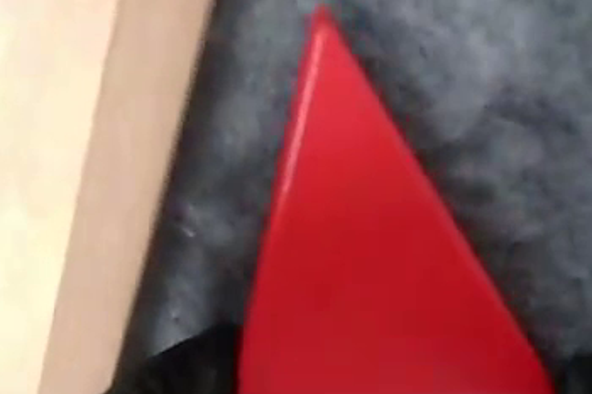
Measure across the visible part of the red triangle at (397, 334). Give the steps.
True size ≈ 4.2 cm
Endpoints: (253, 304), (541, 365)
Size in the image = √((541 − 253)² + (365 − 304)²) = 294 px
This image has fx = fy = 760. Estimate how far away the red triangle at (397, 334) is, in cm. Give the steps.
Depth = focal length × true size / size in the image = 760 × 4.2 / 294 = 10.9 cm
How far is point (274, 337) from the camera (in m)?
0.106
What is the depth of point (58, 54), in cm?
9.8
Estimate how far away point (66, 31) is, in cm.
9.7
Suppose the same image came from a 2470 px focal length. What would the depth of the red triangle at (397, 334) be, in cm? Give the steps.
Depth = focal length × true size / size in the image = 2470 × 4.2 / 294 = 35.3 cm
